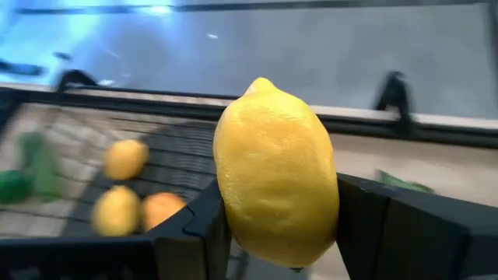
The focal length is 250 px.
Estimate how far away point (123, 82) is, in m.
1.788
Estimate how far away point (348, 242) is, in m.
0.081
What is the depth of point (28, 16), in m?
2.478
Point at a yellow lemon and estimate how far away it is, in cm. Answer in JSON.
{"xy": [277, 175], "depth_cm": 8.0}
